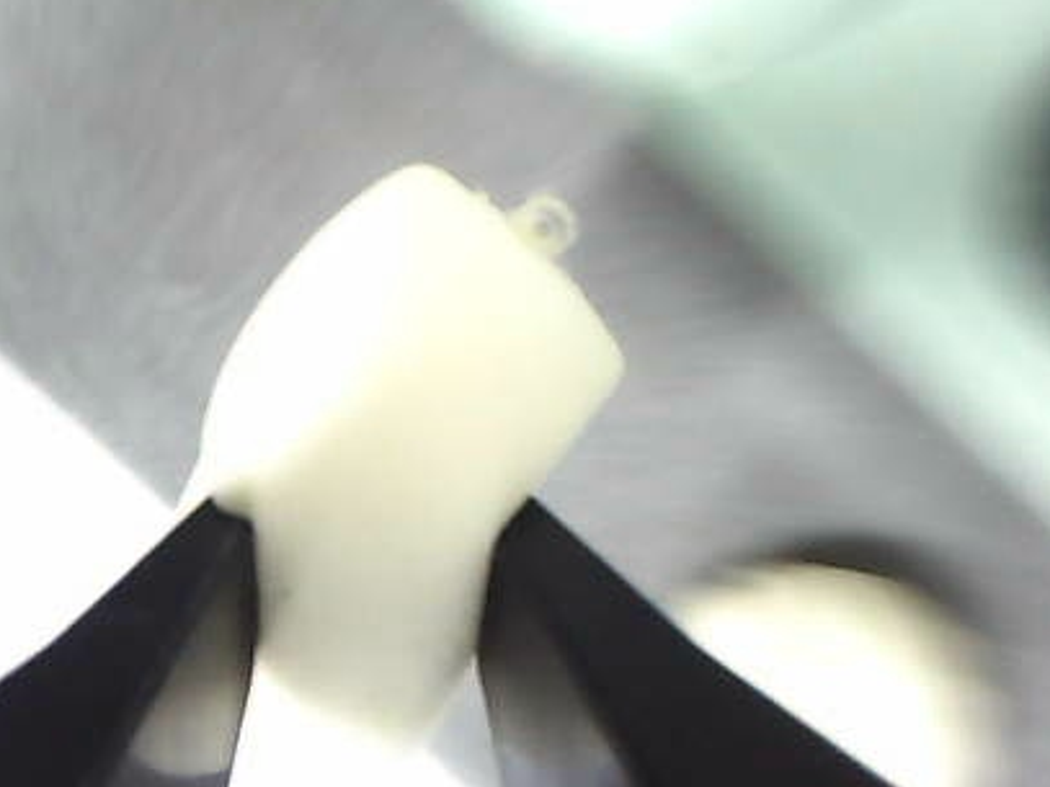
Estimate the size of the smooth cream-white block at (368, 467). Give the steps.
Physical size ~ 4.9 cm
Opposite edges: (262, 667), (505, 211)
Apparent size = sqrt((505 - 262)**2 + (667 - 211)**2) = 517 px
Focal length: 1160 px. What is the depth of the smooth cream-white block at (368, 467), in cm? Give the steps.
Distance from the camera = focal length * physical size / apparent size = 1160 * 4.9 / 517 = 11.0 cm
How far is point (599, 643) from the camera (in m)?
0.085
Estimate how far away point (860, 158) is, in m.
0.145
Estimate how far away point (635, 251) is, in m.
0.214
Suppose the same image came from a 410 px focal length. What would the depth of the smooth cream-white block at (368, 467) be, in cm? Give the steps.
Distance from the camera = focal length * physical size / apparent size = 410 * 4.9 / 517 = 3.9 cm
